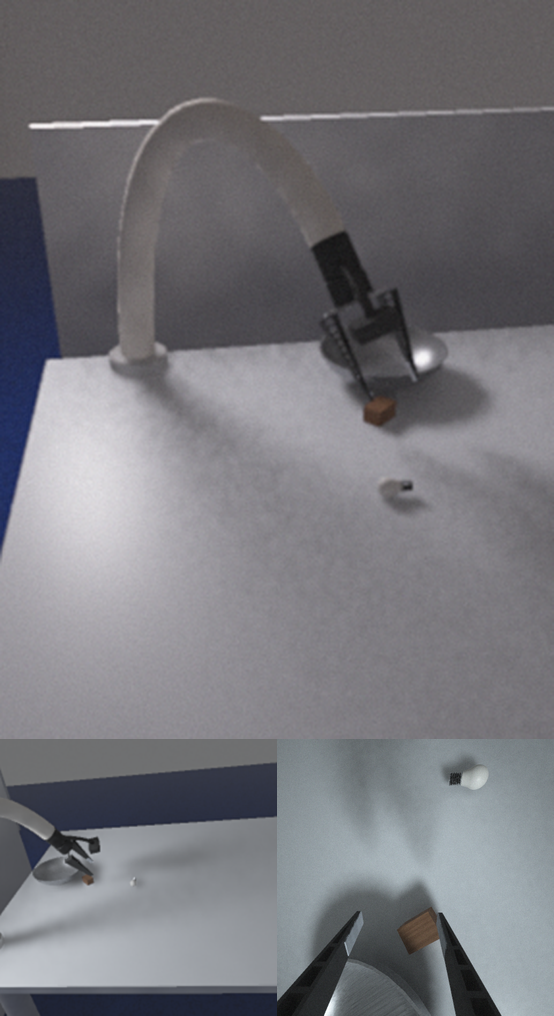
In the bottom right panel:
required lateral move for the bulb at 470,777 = Right.
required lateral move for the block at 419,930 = Right.
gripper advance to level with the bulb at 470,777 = 7.8 cm.
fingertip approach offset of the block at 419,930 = 1.2 cm.
